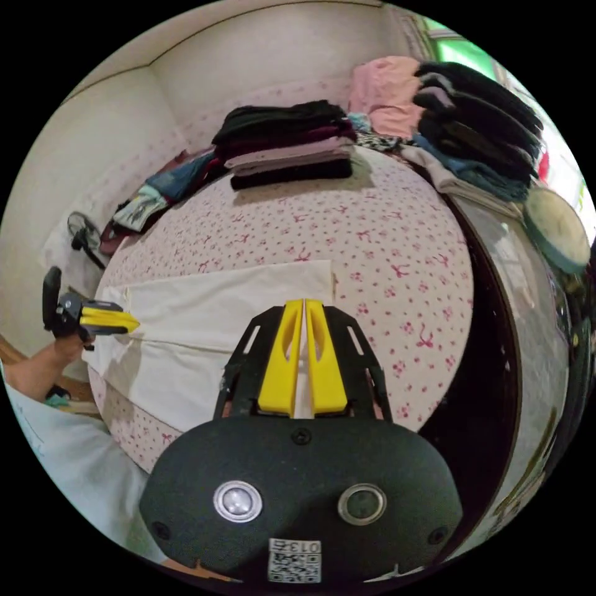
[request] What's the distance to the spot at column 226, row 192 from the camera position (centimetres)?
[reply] 42.0
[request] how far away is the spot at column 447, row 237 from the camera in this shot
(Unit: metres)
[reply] 0.226
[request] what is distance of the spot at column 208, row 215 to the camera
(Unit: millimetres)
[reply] 377
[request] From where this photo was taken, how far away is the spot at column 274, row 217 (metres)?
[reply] 0.311
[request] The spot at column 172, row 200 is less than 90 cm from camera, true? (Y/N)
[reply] Y
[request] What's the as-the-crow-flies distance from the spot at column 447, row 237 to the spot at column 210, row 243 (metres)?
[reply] 0.446
